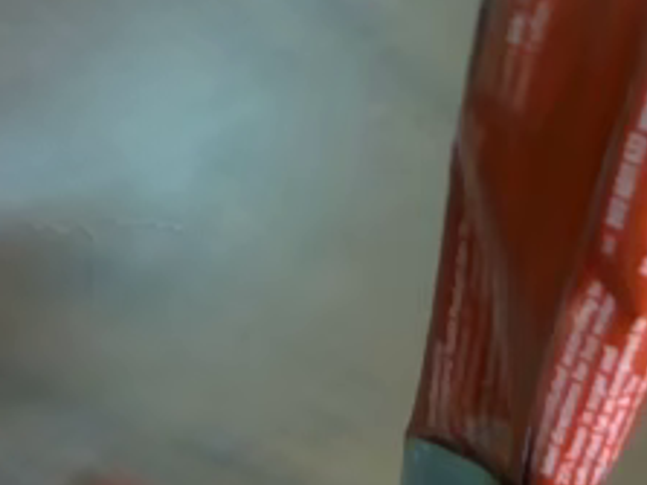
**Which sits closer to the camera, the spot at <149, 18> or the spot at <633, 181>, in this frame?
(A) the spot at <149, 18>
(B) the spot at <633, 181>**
B

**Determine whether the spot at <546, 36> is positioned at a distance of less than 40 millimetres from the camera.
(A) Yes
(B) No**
B

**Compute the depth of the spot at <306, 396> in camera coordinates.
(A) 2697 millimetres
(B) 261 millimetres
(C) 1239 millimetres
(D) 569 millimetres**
B

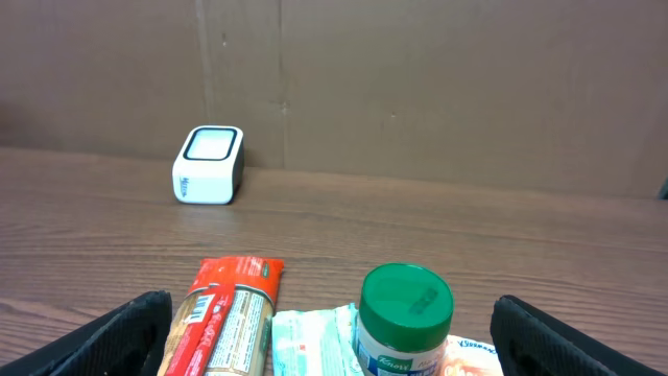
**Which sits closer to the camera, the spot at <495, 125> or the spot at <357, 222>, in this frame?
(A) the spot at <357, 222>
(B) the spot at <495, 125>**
A

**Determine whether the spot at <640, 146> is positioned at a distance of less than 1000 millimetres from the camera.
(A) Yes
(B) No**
A

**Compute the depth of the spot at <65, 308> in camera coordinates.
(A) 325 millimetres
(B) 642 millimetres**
A

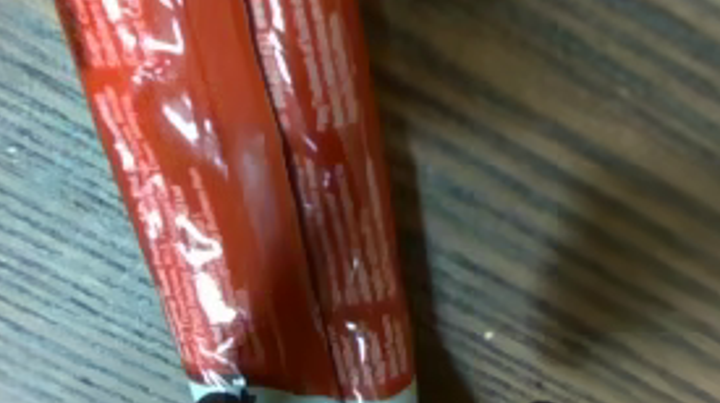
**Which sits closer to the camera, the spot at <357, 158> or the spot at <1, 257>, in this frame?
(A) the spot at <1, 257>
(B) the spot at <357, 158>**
B

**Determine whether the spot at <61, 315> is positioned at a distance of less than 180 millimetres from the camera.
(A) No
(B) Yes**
B

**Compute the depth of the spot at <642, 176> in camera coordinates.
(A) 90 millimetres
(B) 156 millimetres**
A

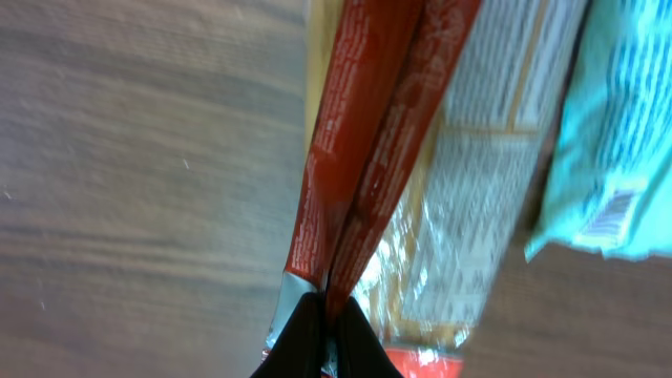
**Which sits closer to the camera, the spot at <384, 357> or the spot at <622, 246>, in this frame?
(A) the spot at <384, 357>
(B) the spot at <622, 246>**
A

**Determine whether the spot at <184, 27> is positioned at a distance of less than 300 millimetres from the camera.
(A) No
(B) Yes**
B

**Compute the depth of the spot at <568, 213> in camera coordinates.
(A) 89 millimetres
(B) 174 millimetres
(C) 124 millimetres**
C

